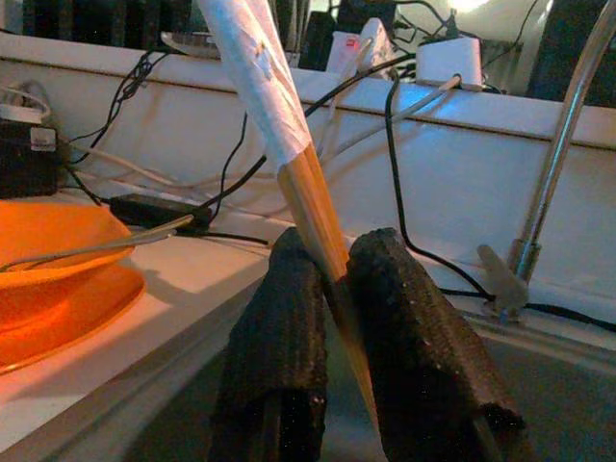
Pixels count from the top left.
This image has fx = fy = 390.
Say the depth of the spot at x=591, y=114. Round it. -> 39 cm
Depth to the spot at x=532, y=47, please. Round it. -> 53 cm
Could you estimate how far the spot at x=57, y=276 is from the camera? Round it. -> 22 cm
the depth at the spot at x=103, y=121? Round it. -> 61 cm
